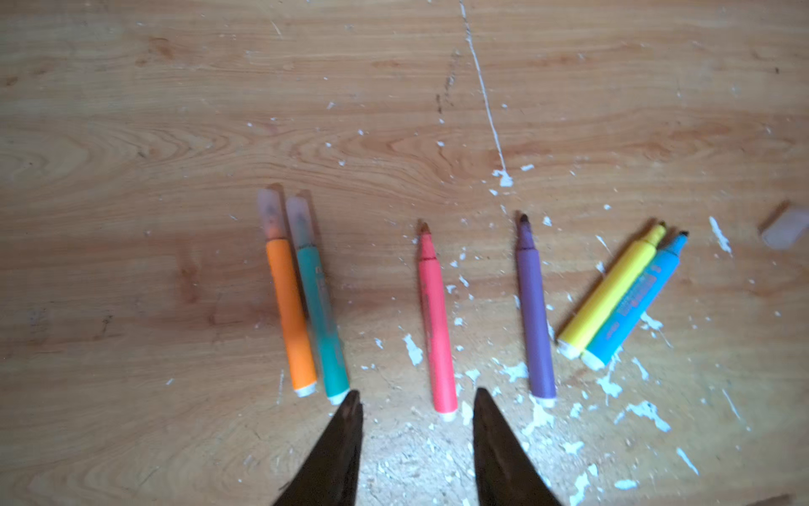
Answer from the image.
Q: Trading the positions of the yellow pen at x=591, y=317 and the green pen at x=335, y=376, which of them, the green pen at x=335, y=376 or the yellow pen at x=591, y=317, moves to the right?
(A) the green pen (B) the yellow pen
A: A
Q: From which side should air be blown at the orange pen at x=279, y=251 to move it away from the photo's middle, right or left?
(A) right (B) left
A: A
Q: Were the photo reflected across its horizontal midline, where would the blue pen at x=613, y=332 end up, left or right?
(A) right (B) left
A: A
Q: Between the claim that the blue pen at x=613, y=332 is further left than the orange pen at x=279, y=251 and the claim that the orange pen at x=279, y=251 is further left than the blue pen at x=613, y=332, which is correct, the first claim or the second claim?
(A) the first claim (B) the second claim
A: B
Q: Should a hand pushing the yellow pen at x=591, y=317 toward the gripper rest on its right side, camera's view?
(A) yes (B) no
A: A
